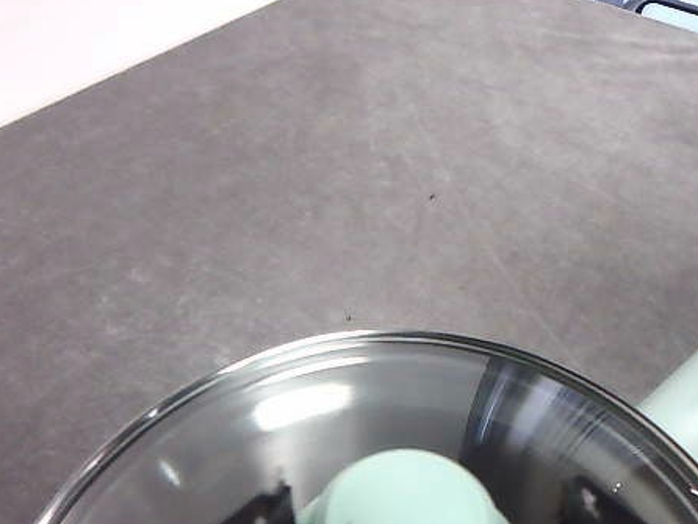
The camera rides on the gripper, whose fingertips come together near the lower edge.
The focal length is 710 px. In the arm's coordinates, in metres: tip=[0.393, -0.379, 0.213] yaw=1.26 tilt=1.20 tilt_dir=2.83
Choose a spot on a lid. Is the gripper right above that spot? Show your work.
Lid: pixel (304, 409)
Spot straight below the gripper: (435, 503)
Gap right in the picture ≈ -0.034 m
Gap up in the picture ≈ 0.054 m
Picture right, in the arm's axes = (cos(yaw), sin(yaw)) = (cos(1.26), sin(1.26)) = (0.306, 0.952)
Picture up, in the arm's axes = (-sin(yaw), cos(yaw)) = (-0.952, 0.306)
Move = gap right * picture right + gap up * picture up = -0.034 * (0.306, 0.952) + 0.054 * (-0.952, 0.306) = (-0.062, -0.016) m
Target = tip + move = (0.393, -0.379) + (-0.062, -0.016) = (0.331, -0.395) m
Length of the move = sqrt((-0.062)^2 + (-0.016)^2) = 0.064 m
Lined up (within 0.02 m)? 0.064 >= 0.02, so no
